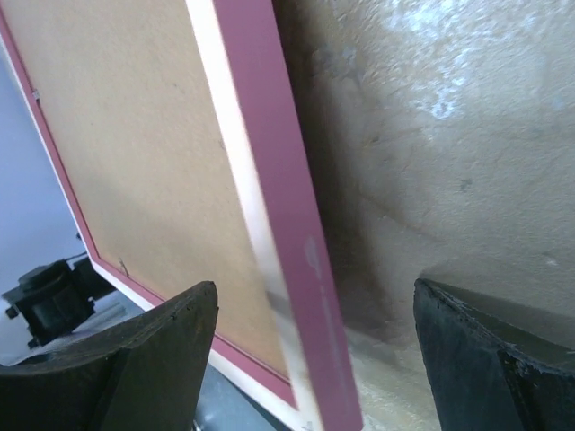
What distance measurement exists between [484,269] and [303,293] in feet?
0.21

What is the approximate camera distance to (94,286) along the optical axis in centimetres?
54.2

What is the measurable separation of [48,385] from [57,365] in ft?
0.04

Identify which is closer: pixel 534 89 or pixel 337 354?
pixel 534 89

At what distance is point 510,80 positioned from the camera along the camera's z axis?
92mm

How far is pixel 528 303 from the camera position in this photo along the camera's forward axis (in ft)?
0.38

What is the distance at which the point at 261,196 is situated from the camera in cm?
13.1

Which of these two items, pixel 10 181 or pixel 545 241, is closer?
pixel 545 241

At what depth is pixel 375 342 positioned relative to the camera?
0.19m

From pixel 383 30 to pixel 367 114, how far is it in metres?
0.03

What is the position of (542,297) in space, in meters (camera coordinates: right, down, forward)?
(0.077, 0.025, 0.110)

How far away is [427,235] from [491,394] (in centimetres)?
6.6

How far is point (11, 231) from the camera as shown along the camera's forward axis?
749 mm

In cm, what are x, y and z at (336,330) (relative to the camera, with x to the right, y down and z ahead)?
(2.0, 4.7, 15.5)

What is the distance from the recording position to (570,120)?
85 millimetres

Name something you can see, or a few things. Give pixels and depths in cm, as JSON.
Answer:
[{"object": "pink rail", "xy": [281, 215], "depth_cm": 13.5}]

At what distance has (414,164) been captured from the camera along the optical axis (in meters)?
0.12

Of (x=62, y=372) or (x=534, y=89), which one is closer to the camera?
(x=62, y=372)
